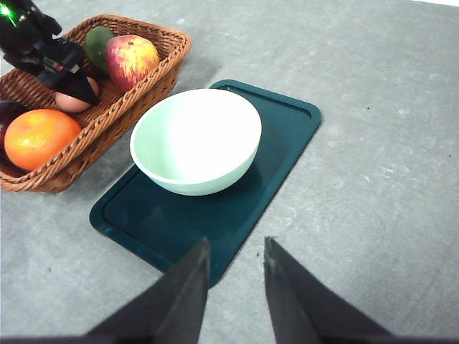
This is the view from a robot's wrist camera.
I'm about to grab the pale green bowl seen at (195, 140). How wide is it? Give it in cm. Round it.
13 cm
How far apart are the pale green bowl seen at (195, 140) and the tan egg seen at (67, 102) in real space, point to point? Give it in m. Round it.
0.18 m
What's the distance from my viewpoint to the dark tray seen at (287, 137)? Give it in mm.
392 mm
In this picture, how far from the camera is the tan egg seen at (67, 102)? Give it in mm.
419 mm
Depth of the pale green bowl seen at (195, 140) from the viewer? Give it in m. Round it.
0.37 m
